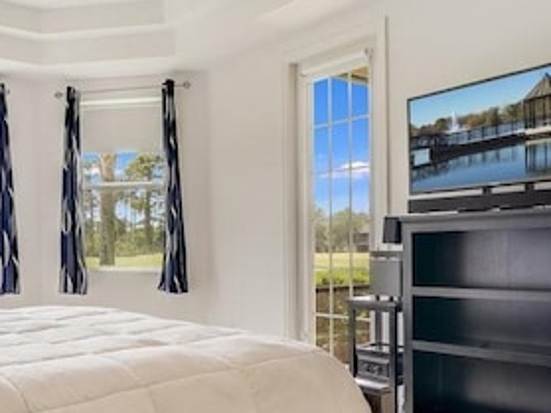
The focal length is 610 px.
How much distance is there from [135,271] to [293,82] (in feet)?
6.58

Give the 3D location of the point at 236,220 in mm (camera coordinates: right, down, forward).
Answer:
(-338, 118, 4906)

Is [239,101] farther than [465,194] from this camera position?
Yes

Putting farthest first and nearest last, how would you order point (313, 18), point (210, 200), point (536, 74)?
point (210, 200), point (313, 18), point (536, 74)

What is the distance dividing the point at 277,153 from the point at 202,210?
884mm

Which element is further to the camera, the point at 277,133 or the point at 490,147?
the point at 277,133

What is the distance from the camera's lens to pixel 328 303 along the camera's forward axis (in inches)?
174

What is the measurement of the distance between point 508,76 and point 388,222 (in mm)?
888

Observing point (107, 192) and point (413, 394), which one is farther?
point (107, 192)

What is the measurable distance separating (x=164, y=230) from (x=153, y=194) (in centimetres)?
35

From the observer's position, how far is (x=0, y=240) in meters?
4.64

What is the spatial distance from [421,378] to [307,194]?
65.3 inches

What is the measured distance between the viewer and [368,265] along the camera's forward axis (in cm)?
403

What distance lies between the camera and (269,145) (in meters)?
4.69

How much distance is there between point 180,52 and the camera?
4715 millimetres

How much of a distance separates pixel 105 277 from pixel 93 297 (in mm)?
200

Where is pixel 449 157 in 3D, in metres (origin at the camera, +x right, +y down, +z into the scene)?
(0.88, -0.24, 3.49)

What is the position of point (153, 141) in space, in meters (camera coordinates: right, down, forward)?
(-1.07, -0.56, 5.17)

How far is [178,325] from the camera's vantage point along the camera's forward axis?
90.8 inches

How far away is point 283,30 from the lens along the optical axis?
445 centimetres

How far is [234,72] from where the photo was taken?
4.98 meters

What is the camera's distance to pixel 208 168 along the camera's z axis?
5.12 meters

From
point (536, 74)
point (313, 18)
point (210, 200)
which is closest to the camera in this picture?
point (536, 74)
